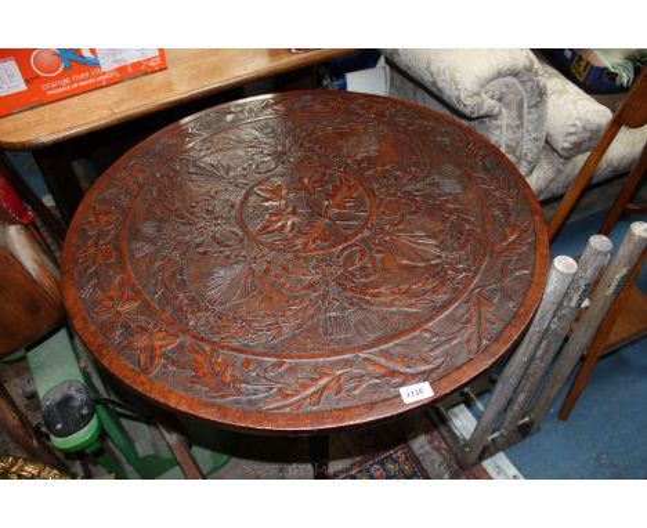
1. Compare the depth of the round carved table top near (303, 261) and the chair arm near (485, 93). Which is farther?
chair arm
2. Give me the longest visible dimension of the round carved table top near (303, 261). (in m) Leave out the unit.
0.77
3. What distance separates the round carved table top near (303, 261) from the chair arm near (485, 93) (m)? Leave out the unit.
0.68
